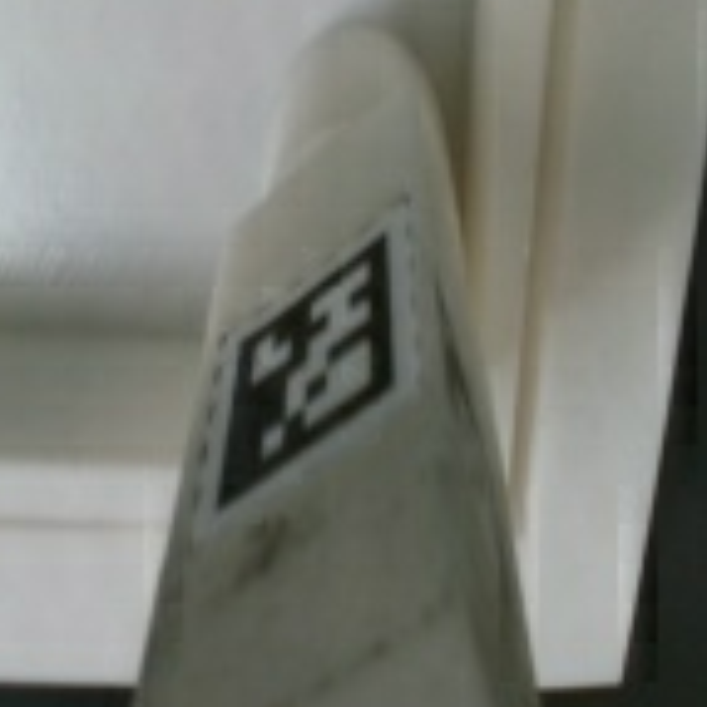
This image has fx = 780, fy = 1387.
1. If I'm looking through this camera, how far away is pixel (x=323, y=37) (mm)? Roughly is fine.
136mm
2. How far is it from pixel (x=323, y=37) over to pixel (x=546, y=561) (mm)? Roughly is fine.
64mm
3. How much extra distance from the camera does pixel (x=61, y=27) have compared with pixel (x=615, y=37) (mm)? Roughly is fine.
27mm
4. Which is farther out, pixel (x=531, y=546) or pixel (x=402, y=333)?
pixel (x=531, y=546)
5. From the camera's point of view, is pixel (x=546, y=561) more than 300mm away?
no
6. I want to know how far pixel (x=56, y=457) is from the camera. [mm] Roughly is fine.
134mm
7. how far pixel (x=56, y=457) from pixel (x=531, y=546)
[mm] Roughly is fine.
82mm
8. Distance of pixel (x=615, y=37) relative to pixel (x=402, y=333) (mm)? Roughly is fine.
49mm
